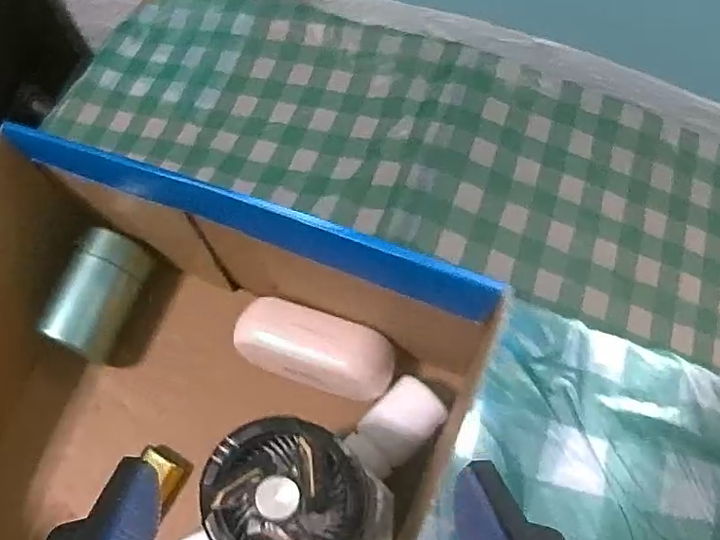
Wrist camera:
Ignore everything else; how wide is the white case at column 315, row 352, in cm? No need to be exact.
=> 3
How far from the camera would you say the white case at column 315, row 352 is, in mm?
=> 249
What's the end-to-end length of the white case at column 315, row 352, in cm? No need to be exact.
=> 7
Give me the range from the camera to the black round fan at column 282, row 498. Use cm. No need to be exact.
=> 19
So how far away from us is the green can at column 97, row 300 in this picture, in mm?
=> 275
